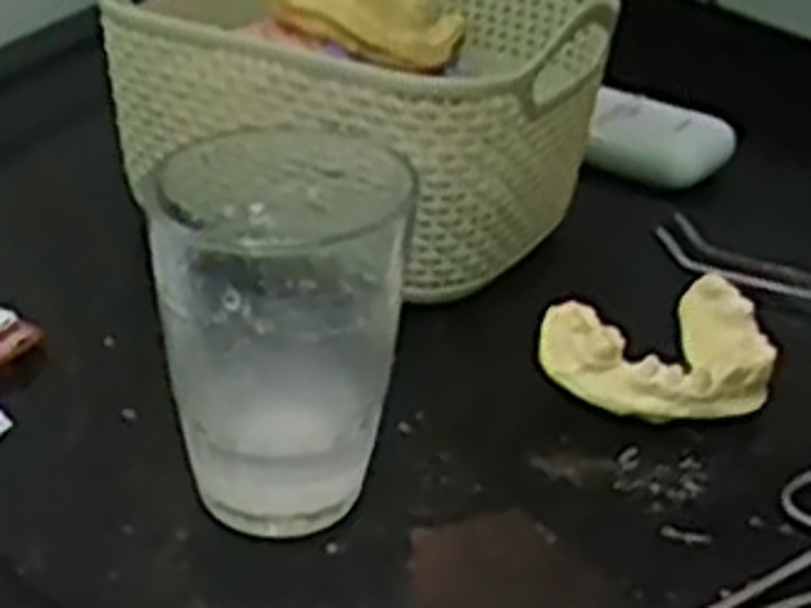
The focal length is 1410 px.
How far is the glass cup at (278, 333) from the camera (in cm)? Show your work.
Edge pixels: (280, 126), (280, 540)
Actual size ≈ 10.9 cm
Apparent size = 540 - 126 = 414 px
Distance from the camera = focal length · actual size / apparent size = 1410 · 10.9 / 414 = 37.1 cm
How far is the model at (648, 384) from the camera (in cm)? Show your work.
Edge pixels: (545, 376), (767, 335)
Actual size ≈ 6.7 cm
Apparent size = √((767 - 545)² + (376 - 335)²) = 226 px
Distance from the camera = focal length · actual size / apparent size = 1410 · 6.7 / 226 = 41.8 cm
